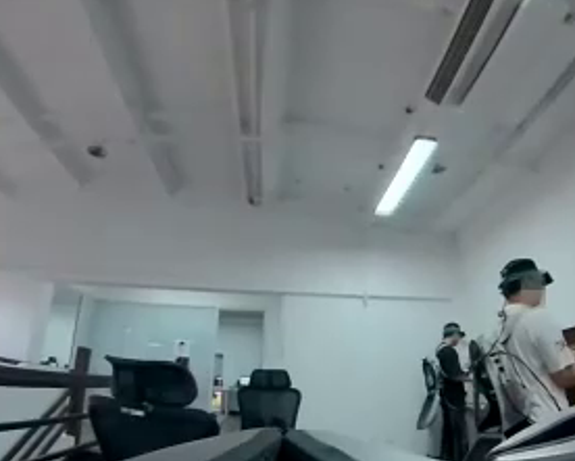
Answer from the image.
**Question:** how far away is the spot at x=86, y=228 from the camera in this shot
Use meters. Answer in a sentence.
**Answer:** In camera coordinates, the spot at x=86, y=228 has a depth of 4.015 meters.

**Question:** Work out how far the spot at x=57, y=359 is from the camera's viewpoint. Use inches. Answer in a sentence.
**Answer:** Relative to the camera, the spot at x=57, y=359 sits at a depth of 162.7 inches.

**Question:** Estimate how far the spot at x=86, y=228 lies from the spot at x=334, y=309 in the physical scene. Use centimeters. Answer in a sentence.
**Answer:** The spot at x=86, y=228 lies at a distance from the spot at x=334, y=309 of about 361.4 centimeters.

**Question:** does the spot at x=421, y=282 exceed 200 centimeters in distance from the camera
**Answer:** Yes

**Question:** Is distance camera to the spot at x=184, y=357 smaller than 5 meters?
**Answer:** Yes

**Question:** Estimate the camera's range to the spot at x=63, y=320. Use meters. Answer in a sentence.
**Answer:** From the lens, the spot at x=63, y=320 is about 4.521 meters away.

